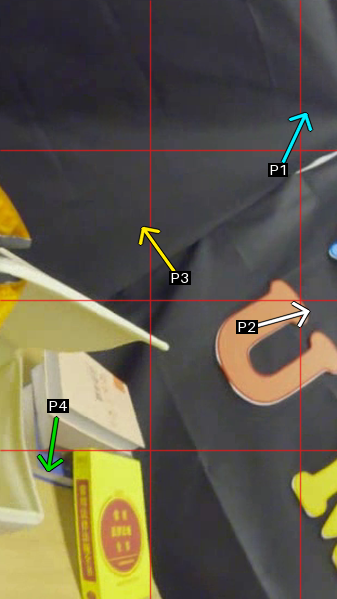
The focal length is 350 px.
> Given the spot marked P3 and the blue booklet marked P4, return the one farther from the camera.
the spot marked P3
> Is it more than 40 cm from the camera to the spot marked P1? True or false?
true
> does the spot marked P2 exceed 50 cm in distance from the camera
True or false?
true
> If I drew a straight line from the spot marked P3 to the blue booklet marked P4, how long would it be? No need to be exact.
roughly 75 cm
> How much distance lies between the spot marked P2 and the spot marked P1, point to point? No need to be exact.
roughly 66 cm
